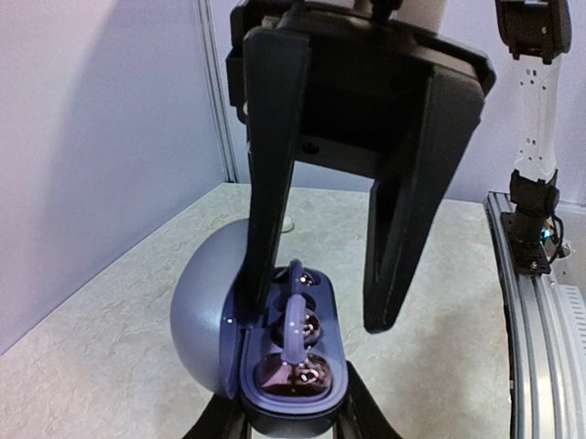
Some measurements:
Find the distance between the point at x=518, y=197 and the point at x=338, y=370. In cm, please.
~50.8 cm

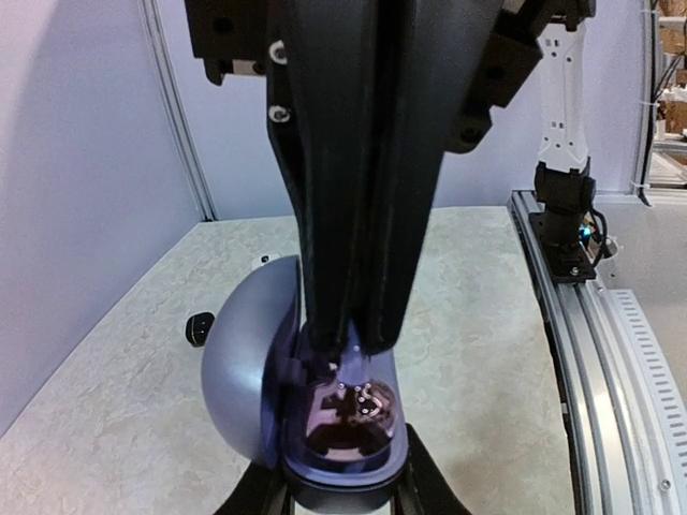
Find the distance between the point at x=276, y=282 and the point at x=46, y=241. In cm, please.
~61.4 cm

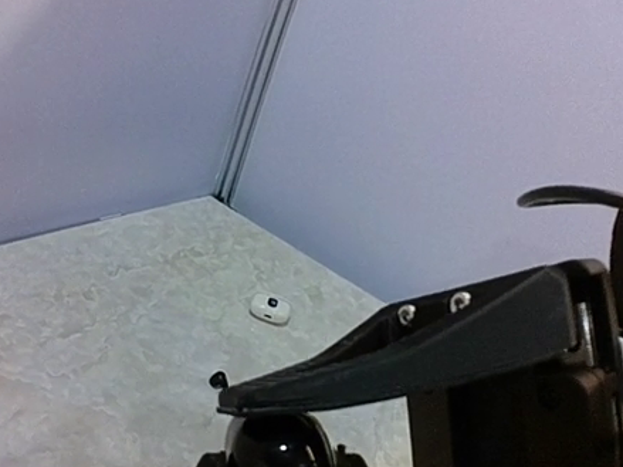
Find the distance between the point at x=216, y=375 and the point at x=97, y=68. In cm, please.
~41.6 cm

